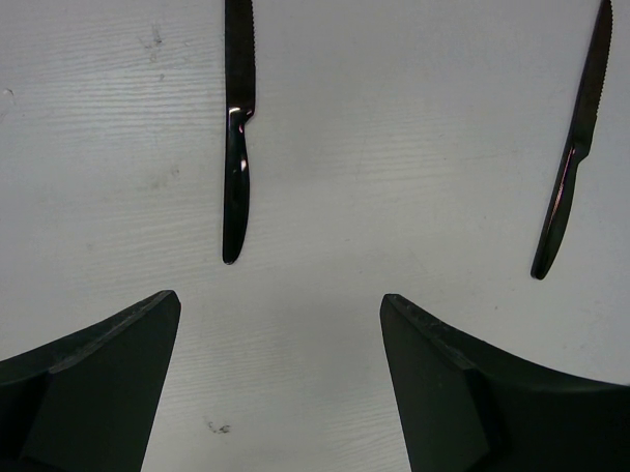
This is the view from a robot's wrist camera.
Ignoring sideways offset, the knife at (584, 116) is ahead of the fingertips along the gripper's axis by 19.5 cm.
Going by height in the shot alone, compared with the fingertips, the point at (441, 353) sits lower.
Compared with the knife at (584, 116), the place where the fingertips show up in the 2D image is lower.
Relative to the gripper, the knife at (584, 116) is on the right.
